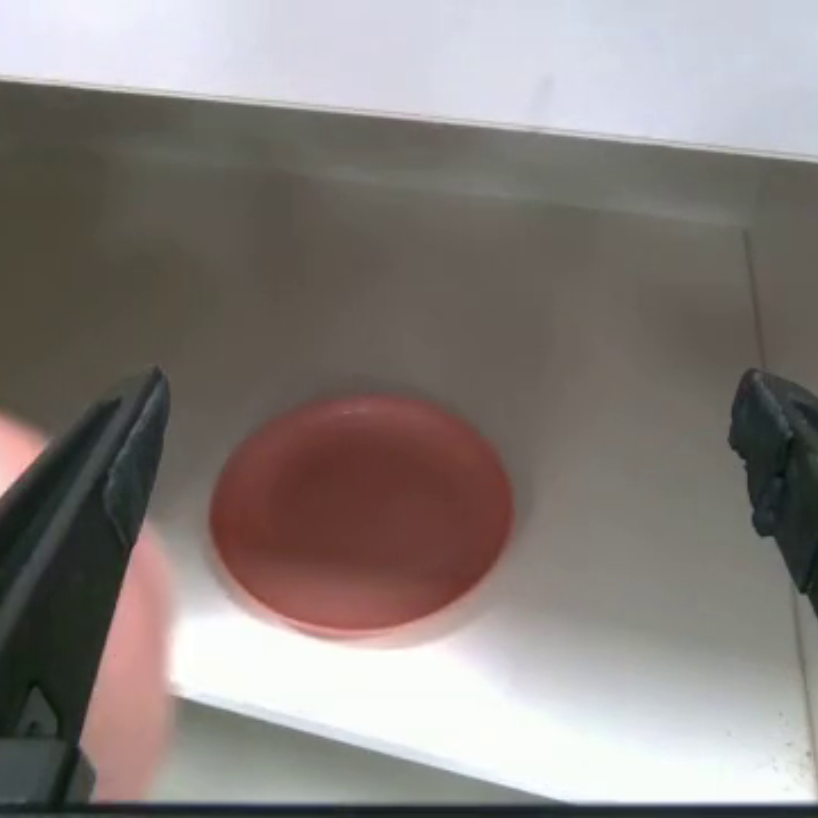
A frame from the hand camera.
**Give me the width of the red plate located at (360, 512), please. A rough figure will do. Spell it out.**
six inches

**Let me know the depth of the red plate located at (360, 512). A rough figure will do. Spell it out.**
sixteen inches

